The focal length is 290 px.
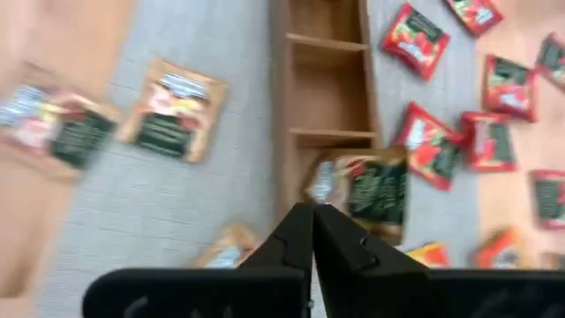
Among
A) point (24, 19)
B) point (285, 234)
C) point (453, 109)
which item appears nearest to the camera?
point (285, 234)

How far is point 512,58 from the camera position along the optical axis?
34.3 centimetres

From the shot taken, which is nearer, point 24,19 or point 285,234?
point 285,234

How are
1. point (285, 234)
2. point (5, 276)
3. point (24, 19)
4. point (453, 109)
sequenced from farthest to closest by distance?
point (453, 109) > point (24, 19) > point (5, 276) > point (285, 234)

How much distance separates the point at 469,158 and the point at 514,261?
4.32 inches

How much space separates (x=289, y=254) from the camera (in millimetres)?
64

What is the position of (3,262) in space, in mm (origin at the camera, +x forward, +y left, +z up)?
(190, 188, -69)

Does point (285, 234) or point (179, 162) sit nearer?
point (285, 234)

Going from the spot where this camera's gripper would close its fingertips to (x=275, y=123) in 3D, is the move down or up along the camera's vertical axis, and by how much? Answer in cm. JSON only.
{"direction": "up", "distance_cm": 5.1}

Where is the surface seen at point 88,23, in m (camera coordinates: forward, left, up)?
(0.233, 0.162, 0.113)

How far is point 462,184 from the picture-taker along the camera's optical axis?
288 millimetres

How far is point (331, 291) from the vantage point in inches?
3.11

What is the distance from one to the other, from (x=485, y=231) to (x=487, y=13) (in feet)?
0.846

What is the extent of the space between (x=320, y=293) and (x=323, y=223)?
0.583ft

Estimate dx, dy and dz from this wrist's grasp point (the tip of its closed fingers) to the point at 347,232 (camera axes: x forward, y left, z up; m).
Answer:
(-0.033, -0.006, -0.001)

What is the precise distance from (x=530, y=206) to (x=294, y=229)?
1.137 feet

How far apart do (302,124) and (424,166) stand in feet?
0.419

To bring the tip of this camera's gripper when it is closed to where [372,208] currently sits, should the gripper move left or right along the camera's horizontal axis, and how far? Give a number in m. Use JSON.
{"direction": "right", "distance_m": 0.049}

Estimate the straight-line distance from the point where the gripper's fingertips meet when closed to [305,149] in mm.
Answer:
129

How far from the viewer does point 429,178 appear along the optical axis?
0.277m

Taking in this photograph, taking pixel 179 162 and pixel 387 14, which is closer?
pixel 179 162

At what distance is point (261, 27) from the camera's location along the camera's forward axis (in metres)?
0.270

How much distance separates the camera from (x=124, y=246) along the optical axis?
20.8 cm

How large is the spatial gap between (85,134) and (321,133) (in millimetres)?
179

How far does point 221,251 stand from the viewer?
0.222 meters

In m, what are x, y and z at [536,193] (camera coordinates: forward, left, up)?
(0.307, -0.273, -0.037)

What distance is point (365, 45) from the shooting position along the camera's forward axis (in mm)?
239
